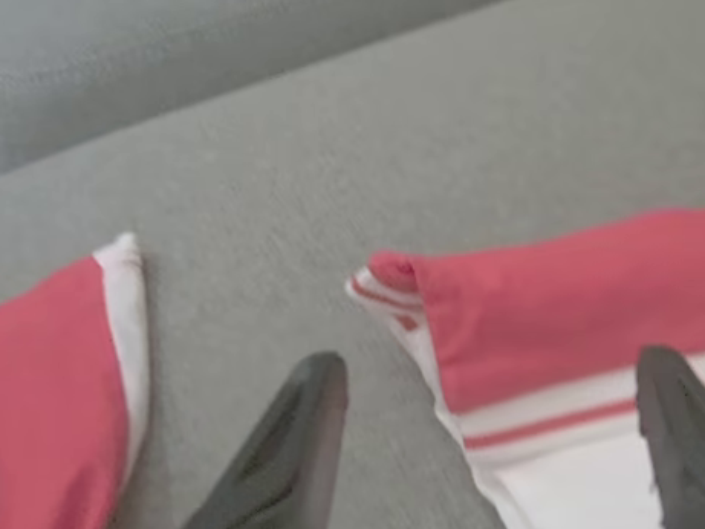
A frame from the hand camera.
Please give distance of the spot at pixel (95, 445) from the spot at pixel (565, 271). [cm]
approx. 13.6 cm
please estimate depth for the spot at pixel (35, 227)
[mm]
approx. 333 mm
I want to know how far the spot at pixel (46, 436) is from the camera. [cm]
approx. 22.1 cm
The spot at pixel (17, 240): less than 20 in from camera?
yes
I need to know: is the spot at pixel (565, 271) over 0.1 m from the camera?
yes
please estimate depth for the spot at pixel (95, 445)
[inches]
approx. 8.4 in
